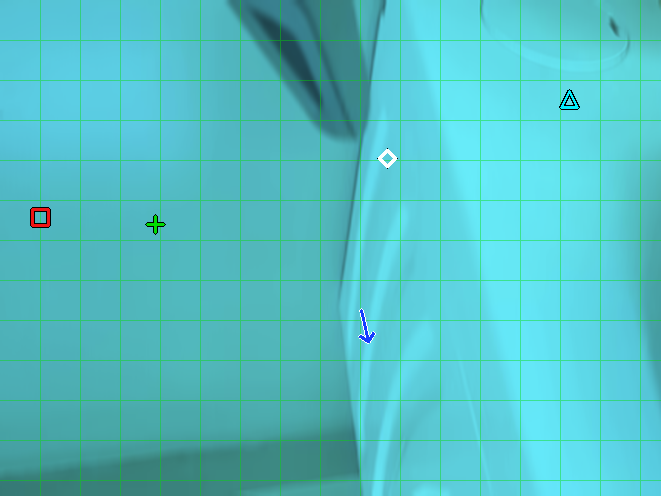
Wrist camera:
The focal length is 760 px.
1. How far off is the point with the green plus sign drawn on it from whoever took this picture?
The point with the green plus sign drawn on it sits about 716 millimeters away.
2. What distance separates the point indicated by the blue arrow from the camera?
Looks like 628 millimeters.
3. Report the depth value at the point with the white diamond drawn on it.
540 millimeters or so.
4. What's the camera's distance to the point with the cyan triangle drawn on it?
The depth is 430 millimeters.
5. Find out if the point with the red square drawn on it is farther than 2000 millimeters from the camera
no
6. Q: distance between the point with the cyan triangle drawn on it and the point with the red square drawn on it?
Roughly 460 millimeters in a straight line.
